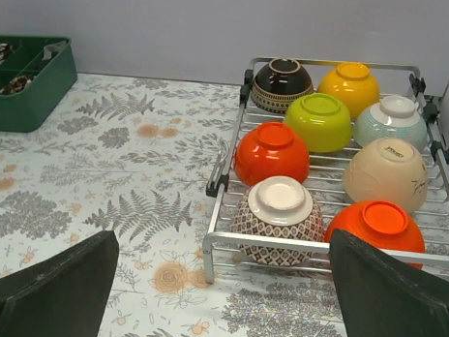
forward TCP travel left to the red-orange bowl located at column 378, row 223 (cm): 15.2
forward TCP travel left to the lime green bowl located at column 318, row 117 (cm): 35.9
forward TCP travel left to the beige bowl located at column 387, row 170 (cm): 23.7
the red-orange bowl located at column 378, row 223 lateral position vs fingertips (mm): right: 164
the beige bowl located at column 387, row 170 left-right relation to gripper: right
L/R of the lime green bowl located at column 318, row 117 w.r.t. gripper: right
